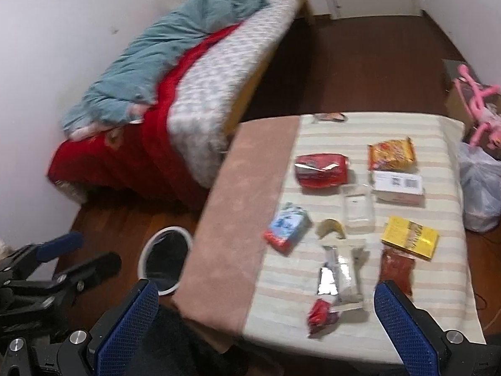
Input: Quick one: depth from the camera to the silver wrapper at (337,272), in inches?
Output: Approx. 15.0 inches.
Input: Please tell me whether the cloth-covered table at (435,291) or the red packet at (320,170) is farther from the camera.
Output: The red packet.
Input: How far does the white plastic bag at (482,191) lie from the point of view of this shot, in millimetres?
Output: Approx. 704 millimetres.
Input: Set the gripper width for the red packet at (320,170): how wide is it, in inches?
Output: Approx. 2.9 inches.
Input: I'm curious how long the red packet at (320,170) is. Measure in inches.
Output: Approx. 4.2 inches.
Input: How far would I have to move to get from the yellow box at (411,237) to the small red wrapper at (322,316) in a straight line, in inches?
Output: Approx. 8.2 inches.
